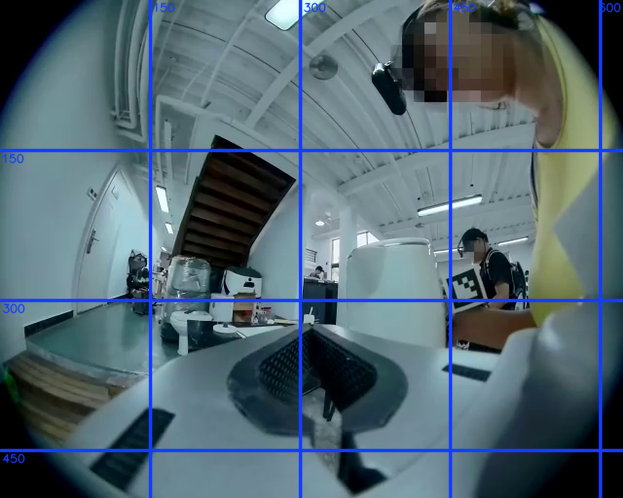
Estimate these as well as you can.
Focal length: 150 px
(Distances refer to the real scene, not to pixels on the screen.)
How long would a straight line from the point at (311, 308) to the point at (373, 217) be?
~257 centimetres
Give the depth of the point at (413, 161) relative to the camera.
~155 centimetres
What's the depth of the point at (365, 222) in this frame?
~299 centimetres
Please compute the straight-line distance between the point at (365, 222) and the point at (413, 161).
~156 centimetres
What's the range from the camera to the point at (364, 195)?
~259 centimetres
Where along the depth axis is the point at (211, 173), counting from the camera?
~174 centimetres
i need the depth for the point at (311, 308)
~195 centimetres
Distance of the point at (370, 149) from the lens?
~166 centimetres
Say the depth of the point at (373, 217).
~330 centimetres
